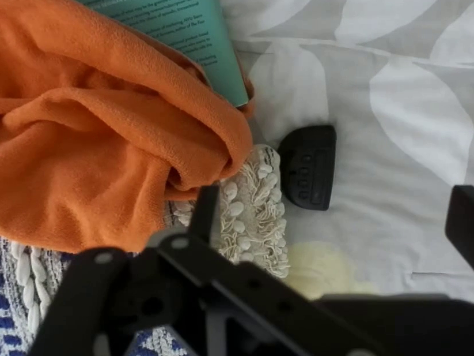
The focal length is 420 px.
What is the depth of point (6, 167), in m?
0.346
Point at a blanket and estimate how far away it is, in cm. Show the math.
Position in the image: (52, 102)
Endpoints: (11, 240), (78, 2)
Span in pixels = √((78 − 11)² + (240 − 2)²) = 247 px
Actual span ≈ 20.1 cm
Depth = focal length × actual span / span in pixels = 420 × 20.1 / 247 = 34.2 cm
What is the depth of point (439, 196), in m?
0.535
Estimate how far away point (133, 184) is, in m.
0.344
